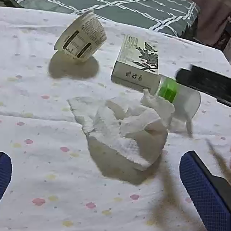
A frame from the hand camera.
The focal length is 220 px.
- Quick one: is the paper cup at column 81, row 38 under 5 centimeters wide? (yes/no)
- no
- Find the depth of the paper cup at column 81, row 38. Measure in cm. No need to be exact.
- It's 33 centimeters away.
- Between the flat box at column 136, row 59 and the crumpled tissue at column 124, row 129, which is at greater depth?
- I think the flat box.
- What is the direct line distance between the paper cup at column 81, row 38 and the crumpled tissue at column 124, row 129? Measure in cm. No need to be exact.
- It comes to 16 centimeters.
